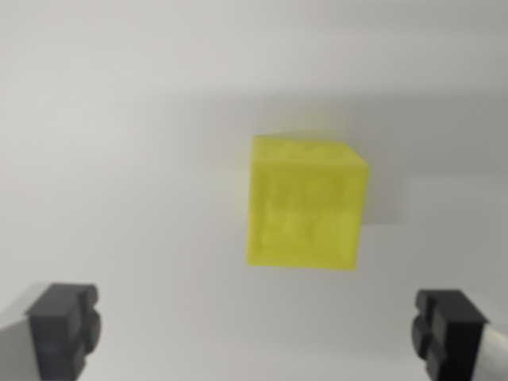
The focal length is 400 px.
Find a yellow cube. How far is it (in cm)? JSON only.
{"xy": [307, 184], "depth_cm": 18.9}
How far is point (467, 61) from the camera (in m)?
0.221
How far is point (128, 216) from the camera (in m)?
0.244
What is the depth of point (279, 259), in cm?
19.7
